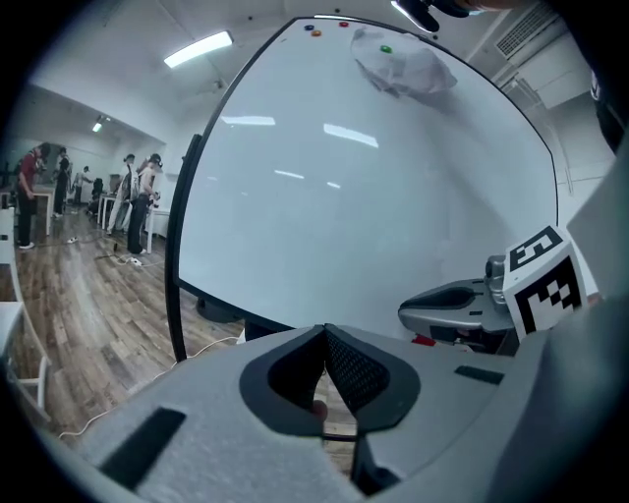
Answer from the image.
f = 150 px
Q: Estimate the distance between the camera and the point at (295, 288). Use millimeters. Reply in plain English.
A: Around 240 mm.
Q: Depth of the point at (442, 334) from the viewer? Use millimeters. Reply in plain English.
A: Looks like 112 mm.
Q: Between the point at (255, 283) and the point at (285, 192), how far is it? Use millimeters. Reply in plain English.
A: It's about 162 mm.
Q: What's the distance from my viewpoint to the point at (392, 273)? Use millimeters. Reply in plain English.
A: Approximately 225 mm.
